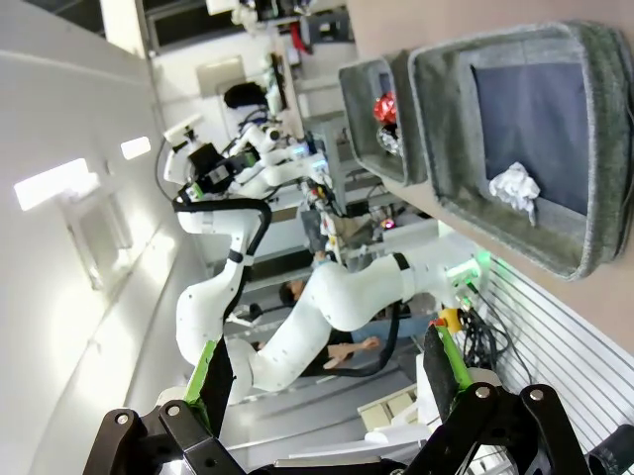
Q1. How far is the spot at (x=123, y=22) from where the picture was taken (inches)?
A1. 176.1 in

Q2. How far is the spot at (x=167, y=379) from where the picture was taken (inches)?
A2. 129.8 in

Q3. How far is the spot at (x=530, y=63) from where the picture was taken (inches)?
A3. 12.1 in

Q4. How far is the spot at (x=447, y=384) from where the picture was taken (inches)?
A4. 4.3 in

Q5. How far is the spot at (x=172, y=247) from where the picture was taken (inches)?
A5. 179.6 in

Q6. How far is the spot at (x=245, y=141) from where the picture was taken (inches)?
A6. 87.8 in

